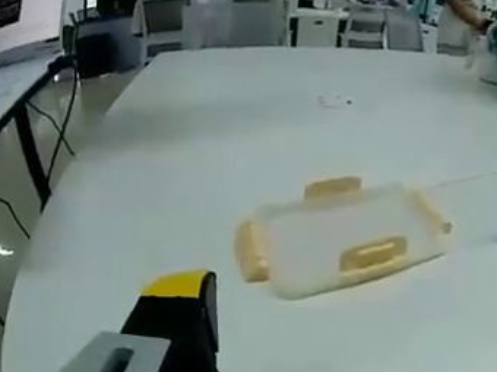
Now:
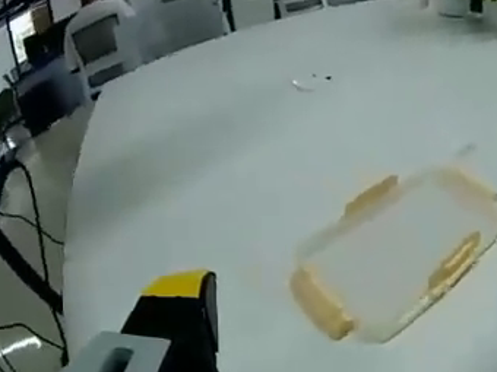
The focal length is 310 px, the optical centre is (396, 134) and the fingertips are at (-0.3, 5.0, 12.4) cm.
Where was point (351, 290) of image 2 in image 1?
[280, 250]
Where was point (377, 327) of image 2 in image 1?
[286, 284]
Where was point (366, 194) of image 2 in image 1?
[324, 184]
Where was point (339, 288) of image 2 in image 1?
[271, 245]
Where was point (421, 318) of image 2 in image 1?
[327, 293]
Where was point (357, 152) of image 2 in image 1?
[343, 160]
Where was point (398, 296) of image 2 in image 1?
[316, 269]
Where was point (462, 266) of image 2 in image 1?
[383, 265]
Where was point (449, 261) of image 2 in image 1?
[362, 250]
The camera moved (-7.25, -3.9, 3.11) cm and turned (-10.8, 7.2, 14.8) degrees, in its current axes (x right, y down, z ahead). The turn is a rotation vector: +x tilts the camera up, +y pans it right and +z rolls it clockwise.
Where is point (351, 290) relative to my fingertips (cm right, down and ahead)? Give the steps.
In image 1: (280, 250)
Lens distortion: large, but it has little effect on this depth
Without the rotation = (280, 250) rotated by (10.8, -7.2, -14.8) degrees = (269, 221)
Disparity in x = 269 − 351 = -82 px
Pixels from centre = 269 − 396 = -127 px
Depth = (focal length × move right − pixels from centre × move ahead) ÷ disparity = (310 × (-7.25) − (-127) × 3.11) ÷ (-82) = (-2247.5 − (-394.97)) ÷ (-82) = -1852.53 ÷ (-82) = 22.6 cm
Right of the camera ≈ -3.7 cm
Down from the camera ≈ 12.5 cm
From the fingertips = (right, down, depth) − fingertips = (-3.7, 12.5, 22.6) − (-0.3, 5.0, 12.4) = (-3.4, 7.5, 10.2) cm
Is that point where the fingertips would close? no
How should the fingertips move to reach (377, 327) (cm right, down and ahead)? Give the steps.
In image 1: (286, 284)
Lens distortion: too large to triangulate
Depth ≈ 19.5 cm
Right of the camera ≈ -1.4 cm
Down from the camera ≈ 14.1 cm
From the fingertips = (right, down, depth) − fingertips = (-1.4, 14.1, 19.5) − (-0.3, 5.0, 12.4) = (-1.1, 9.1, 7.1) cm
Is that point where the fingertips would close? no
